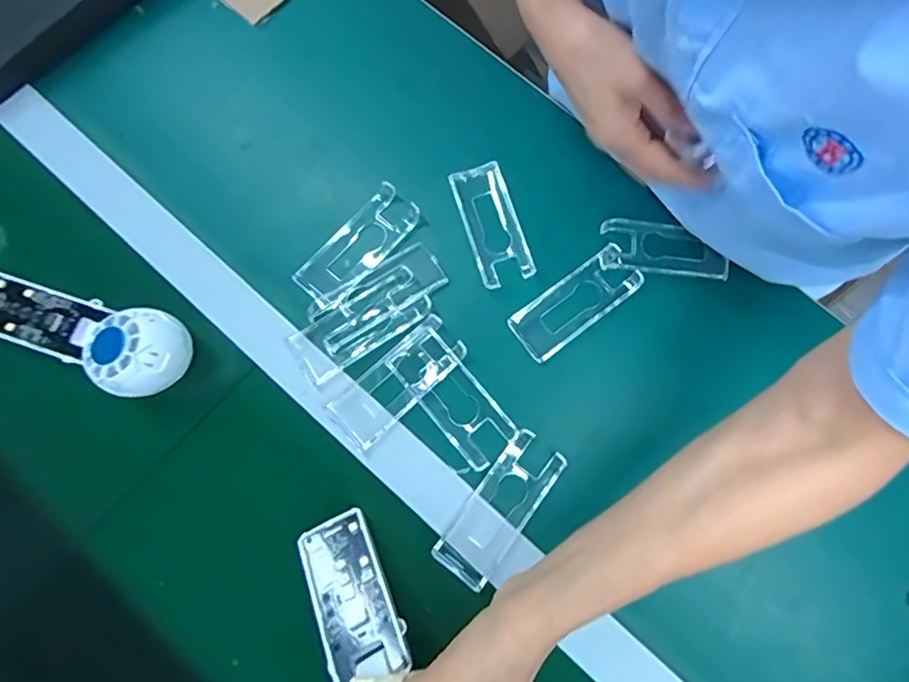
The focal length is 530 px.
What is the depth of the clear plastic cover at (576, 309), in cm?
43.3
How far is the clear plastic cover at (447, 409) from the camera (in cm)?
40.9
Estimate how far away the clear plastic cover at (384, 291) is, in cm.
42.9
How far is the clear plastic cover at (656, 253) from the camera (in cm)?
44.5
